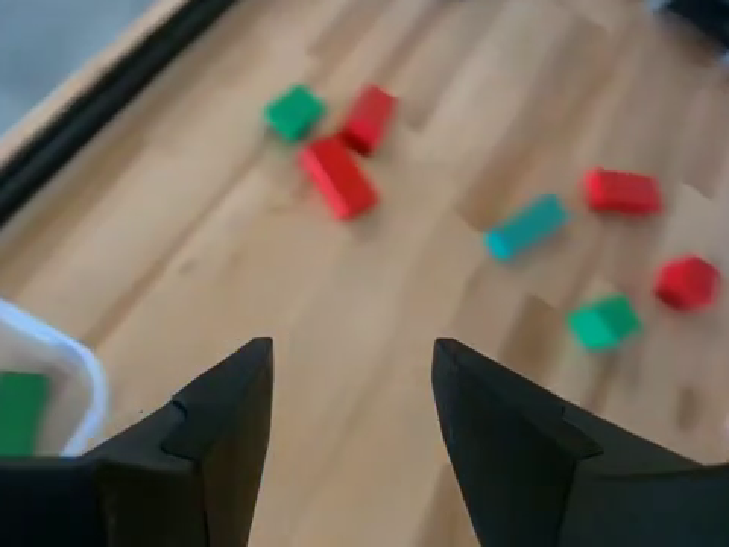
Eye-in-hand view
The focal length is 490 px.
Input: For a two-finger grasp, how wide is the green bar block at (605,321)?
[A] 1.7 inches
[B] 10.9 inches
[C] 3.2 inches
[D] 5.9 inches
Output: [A]
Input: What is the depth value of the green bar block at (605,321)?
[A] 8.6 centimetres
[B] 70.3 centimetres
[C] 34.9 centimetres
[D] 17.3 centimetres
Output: [C]
